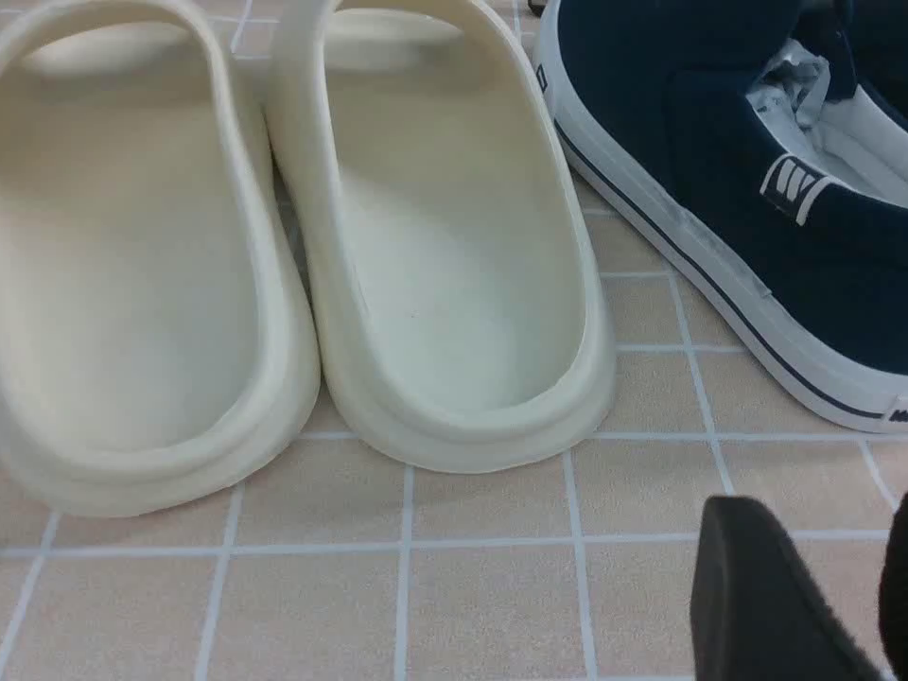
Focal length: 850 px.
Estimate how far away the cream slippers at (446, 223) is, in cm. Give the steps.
Actual size ≈ 12.3 cm
Edges: (306, 255), (575, 194)
Apparent size = √((575 - 306)² + (255 - 194)²) = 276 px
Depth = focal length · actual size / apparent size = 850 · 12.3 / 276 = 37.9 cm
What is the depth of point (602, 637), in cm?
29.4
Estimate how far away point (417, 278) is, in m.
0.388
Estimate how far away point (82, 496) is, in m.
0.297
